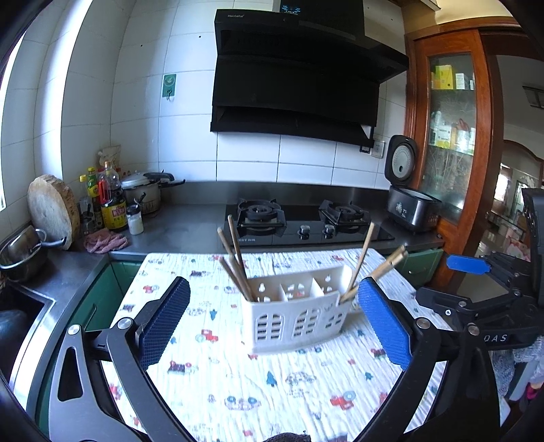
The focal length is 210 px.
Prompt: Distance of the steel counter @ [190, 228] from the lens in cm?
Response: ~80.5 cm

Prompt: For point [351, 68] and point [129, 222], which is farther from the camera?
Response: point [351, 68]

Prompt: Quick one: the black range hood @ [299, 78] nearer the lens than point [319, 52]?
Response: no

Prompt: Does point [361, 350] appear closer to the camera than point [251, 160] in this picture?
Response: yes

Prompt: Tell me the distance from the viewpoint to point [200, 236]. Give it in cm.
Response: ~75.4 cm

Prompt: Give the depth of point [187, 49] relative to the camera. Give it in cm.
Response: ~76.1 cm

Prompt: Straight-line distance, the steel counter @ [190, 228] to the black range hood @ [299, 78] in cm?
Response: ~86.2 cm

